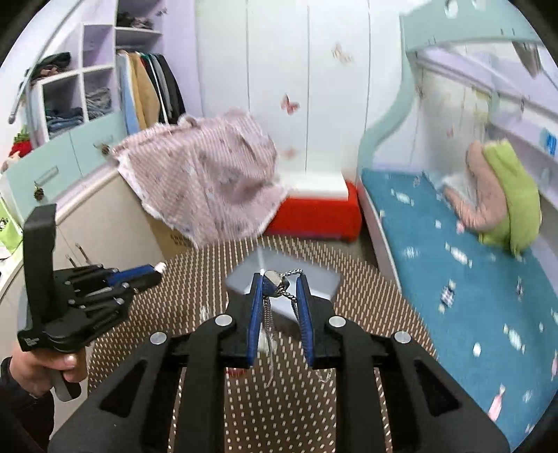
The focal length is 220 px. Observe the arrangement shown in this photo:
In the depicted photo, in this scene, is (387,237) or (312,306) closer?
(312,306)

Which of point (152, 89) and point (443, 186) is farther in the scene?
point (443, 186)

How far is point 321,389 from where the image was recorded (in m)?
0.216

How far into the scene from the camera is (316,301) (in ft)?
0.301

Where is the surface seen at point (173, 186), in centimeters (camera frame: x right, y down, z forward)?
(-45.2, -17.2, 84.2)

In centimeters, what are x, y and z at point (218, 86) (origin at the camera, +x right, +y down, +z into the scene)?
(-41.1, -95.6, 120.5)

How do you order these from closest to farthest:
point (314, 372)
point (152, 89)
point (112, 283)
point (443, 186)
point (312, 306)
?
point (312, 306), point (112, 283), point (314, 372), point (152, 89), point (443, 186)

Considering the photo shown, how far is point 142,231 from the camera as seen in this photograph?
1.026 metres

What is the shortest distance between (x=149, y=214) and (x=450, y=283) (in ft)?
4.815

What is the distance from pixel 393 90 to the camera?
1063mm

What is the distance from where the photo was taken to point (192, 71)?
108.9 cm

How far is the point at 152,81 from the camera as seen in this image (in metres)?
0.886

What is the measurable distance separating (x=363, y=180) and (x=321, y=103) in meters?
0.587

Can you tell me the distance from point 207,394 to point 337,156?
5.106ft

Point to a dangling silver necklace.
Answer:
(275, 282)

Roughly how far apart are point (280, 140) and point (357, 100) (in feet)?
1.991

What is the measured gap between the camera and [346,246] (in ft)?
4.745

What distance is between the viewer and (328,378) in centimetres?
22.8
